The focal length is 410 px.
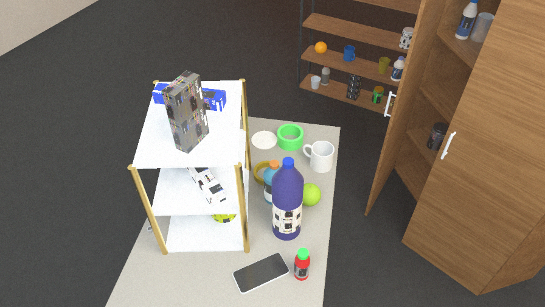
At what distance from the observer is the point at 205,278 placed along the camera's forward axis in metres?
1.159

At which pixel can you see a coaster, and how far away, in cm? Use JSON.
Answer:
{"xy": [264, 140], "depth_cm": 153.3}

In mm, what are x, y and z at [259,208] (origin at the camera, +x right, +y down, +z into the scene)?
(-43, 177, 1325)

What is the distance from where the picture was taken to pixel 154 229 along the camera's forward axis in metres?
1.111

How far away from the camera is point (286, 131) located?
154.5cm

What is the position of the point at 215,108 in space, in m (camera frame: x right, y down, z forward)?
(-0.148, -0.117, 1.063)

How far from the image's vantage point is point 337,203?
7.515 ft

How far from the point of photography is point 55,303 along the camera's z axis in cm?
190.9

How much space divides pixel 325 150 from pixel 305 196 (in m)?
0.234

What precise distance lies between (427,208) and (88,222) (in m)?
1.747

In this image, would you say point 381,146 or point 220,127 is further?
point 381,146

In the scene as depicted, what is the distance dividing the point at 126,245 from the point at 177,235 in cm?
101.1

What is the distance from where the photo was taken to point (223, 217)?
124.8cm

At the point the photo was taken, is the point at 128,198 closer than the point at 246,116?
No

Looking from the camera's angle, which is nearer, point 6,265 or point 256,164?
point 256,164

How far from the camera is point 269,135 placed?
5.089 ft

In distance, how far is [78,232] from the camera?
7.124 feet

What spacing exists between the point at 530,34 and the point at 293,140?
0.783m

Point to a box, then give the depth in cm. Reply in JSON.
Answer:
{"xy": [207, 184], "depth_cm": 109.2}

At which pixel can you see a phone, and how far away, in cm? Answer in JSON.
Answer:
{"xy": [260, 273], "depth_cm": 115.9}

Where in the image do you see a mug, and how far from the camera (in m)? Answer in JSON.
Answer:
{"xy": [318, 161], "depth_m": 1.385}
